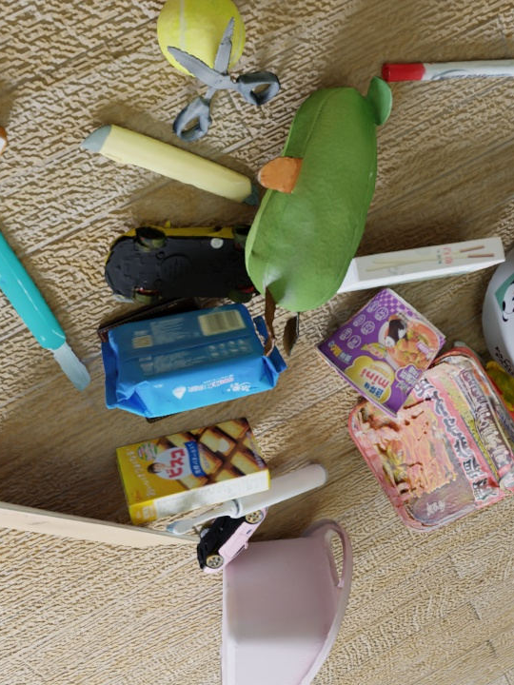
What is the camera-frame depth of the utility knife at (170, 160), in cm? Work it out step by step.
Opposite edges: (82, 140), (259, 198)
True span parallel to the image plane ≈ 15.8 cm
Apparent span = √((259 - 82)² + (198 - 140)²) = 186 px
Focal length ≈ 870 px
Depth = focal length · true span / apparent span = 870 · 15.8 / 186 = 73.9 cm
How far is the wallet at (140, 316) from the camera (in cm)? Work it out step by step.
Opposite edges: (195, 299), (106, 403)
True span parallel to the image plane ≈ 13.2 cm
Apparent span = √((195 - 106)² + (403 - 299)²) = 137 px
Depth = focal length · true span / apparent span = 870 · 13.2 / 137 = 83.8 cm
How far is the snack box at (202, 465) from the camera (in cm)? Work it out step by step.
Opposite edges: (122, 486), (260, 452)
True span parallel to the image plane ≈ 14.4 cm
Apparent span = √((260 - 122)² + (486 - 452)²) = 142 px
Depth = focal length · true span / apparent span = 870 · 14.4 / 142 = 88.2 cm
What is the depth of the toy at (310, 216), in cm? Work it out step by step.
Opposite edges: (343, 87), (287, 353)
True span parallel to the image plane ≈ 23.2 cm
Apparent span = √((343 - 287)² + (353 - 87)²) = 272 px
Depth = focal length · true span / apparent span = 870 · 23.2 / 272 = 74.2 cm
